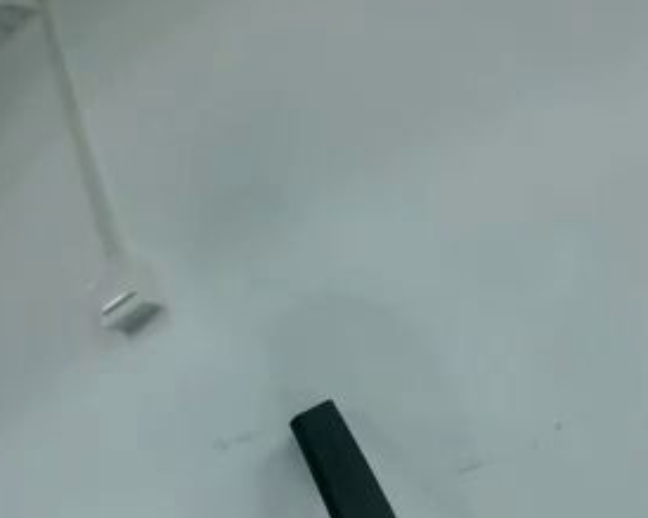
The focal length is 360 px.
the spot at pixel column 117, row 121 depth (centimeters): 64.3
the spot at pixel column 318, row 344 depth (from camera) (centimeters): 43.9
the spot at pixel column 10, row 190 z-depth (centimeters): 68.9
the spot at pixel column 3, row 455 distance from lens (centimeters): 48.3
